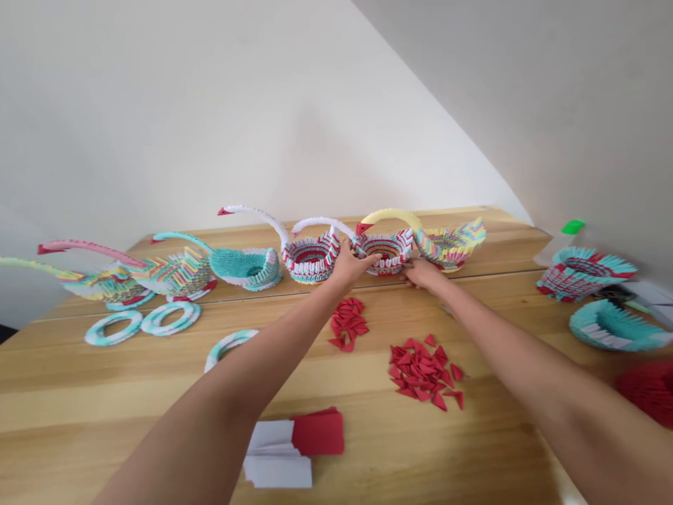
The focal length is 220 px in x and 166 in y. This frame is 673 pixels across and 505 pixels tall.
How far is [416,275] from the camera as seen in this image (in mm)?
394

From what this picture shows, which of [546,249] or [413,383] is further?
[546,249]

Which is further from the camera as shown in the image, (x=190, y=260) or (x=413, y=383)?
(x=190, y=260)

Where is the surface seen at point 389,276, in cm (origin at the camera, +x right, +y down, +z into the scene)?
(12.1, 7.3, 48.9)

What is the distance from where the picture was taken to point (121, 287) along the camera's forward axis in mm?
456

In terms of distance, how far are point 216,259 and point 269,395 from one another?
33.0 centimetres

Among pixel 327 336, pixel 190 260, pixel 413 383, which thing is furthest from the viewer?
pixel 190 260

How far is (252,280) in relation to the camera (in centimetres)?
44.4

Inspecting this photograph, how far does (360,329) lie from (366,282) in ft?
0.470

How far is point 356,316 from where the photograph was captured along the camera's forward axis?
39.5 cm

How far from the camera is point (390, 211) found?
402 millimetres

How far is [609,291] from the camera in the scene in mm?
384

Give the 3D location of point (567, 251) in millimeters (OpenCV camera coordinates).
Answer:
(410, -3, 368)

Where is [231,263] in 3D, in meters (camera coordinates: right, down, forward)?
(-0.222, 0.030, 0.484)

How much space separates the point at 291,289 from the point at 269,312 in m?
0.075

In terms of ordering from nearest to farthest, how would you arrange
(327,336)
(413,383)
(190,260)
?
(413,383)
(327,336)
(190,260)

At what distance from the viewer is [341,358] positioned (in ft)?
1.137

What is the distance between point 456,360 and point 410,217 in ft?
1.038

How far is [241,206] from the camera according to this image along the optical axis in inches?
14.11

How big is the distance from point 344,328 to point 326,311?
0.098 meters

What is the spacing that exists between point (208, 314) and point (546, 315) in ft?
2.099

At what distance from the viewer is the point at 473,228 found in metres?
0.441
